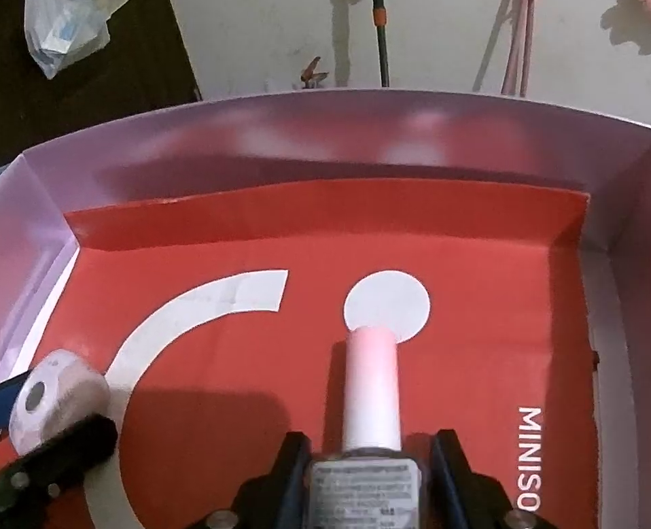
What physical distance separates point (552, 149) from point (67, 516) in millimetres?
231

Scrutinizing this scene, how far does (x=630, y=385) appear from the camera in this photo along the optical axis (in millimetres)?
112

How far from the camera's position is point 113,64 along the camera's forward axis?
971 mm

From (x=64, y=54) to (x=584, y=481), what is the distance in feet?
3.462

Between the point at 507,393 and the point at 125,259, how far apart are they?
0.192 metres

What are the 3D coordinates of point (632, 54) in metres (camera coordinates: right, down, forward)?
(0.834, -0.660, 0.844)

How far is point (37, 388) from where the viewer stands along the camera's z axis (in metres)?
0.135

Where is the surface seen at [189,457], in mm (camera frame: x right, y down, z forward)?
(-50, 66, 131)

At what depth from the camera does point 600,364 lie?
0.395 feet

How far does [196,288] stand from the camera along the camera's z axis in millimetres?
181

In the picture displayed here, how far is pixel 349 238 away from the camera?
0.178 m

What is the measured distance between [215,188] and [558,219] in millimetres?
147

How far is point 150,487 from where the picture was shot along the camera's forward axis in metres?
0.125

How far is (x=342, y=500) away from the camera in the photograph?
9.0 centimetres

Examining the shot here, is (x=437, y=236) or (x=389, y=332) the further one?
(x=437, y=236)

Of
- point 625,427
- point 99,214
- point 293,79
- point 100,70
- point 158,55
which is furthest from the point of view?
point 293,79

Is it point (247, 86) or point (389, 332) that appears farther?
point (247, 86)

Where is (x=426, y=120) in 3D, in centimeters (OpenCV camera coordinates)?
(3.4, -5.2, 13.9)

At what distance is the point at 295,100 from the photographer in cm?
14.7

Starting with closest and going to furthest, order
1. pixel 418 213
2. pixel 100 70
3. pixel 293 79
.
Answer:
pixel 418 213
pixel 100 70
pixel 293 79

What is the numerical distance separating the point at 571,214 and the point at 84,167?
232 mm

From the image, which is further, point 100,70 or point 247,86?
point 247,86
